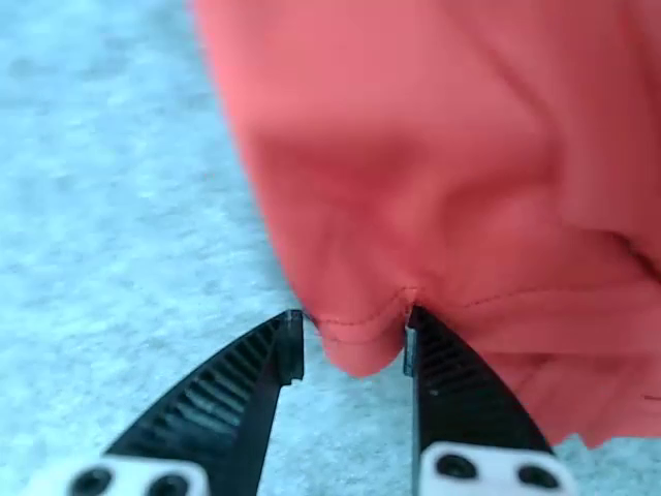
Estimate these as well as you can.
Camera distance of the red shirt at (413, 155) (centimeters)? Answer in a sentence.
The camera sees the red shirt at (413, 155) at a depth of 10.1 centimeters.
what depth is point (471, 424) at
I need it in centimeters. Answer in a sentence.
Seen from the camera, point (471, 424) lies at a depth of 8.4 centimeters.
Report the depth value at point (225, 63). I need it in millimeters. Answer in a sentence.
The depth of point (225, 63) is 95 millimeters.
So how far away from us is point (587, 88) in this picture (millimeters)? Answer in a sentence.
The distance between the lens and point (587, 88) is 96 millimeters.
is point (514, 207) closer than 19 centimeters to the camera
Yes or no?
Yes
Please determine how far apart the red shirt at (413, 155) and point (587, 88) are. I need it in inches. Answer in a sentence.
From the red shirt at (413, 155) to point (587, 88) it is 1.4 inches.
